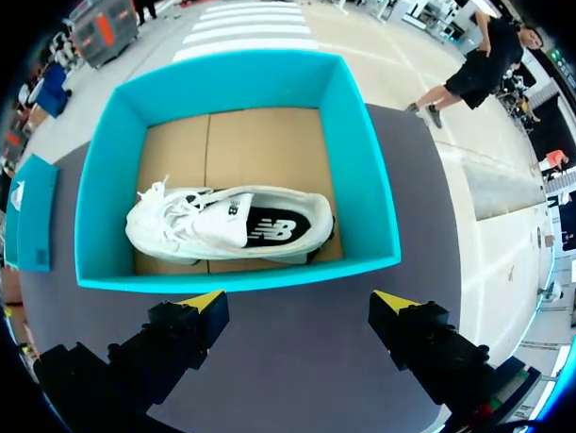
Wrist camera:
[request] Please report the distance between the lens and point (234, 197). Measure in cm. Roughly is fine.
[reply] The camera is 20 centimetres from point (234, 197).
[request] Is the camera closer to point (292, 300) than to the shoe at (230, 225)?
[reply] no
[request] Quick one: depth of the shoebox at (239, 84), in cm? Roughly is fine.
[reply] Roughly 26 centimetres.
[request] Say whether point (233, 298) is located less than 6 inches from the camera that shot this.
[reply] no
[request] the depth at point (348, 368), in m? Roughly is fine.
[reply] 0.26 metres, roughly.
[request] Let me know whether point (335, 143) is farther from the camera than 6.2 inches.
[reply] yes
